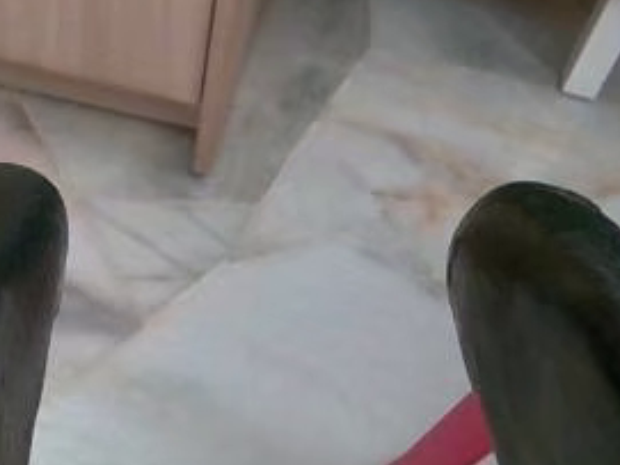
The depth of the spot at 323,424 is 73.2cm.
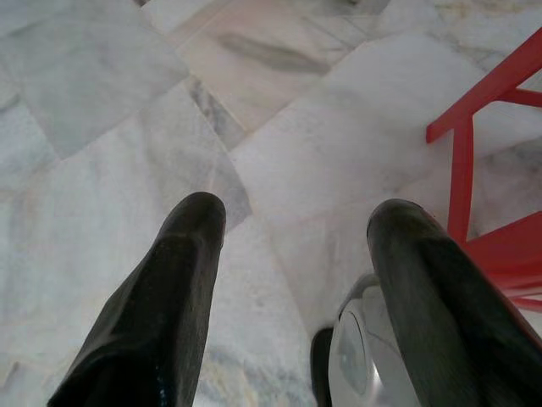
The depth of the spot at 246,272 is 58.3cm.
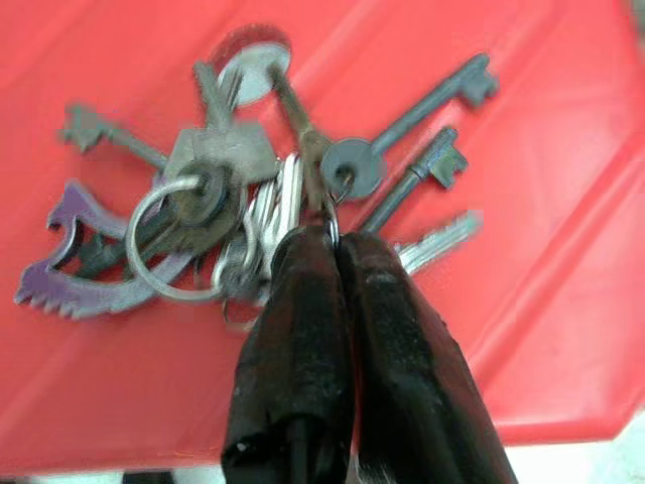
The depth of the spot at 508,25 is 13.2cm.
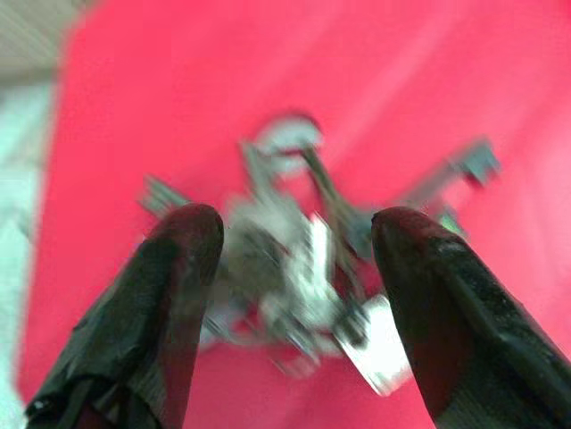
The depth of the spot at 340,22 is 15.7cm.
